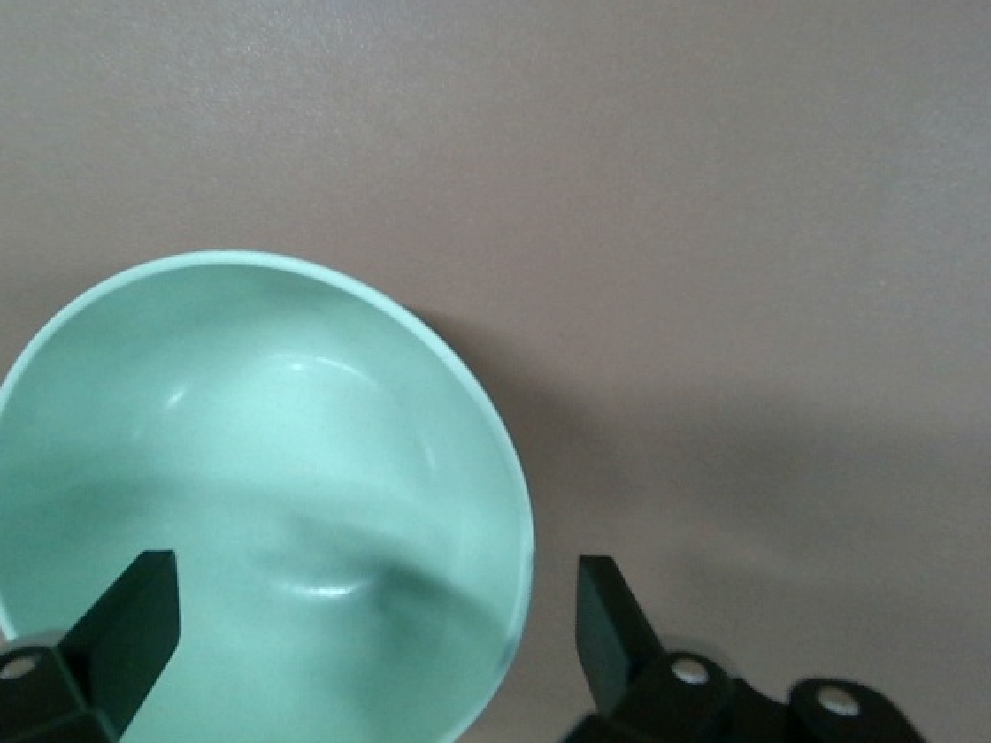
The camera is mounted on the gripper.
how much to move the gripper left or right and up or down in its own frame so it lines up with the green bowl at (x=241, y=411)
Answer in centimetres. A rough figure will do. 4 cm to the left, 3 cm up
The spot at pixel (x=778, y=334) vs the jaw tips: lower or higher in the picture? higher
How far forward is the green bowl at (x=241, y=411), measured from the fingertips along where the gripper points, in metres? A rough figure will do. roughly 0.04 m
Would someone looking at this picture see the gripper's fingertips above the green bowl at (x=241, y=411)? no
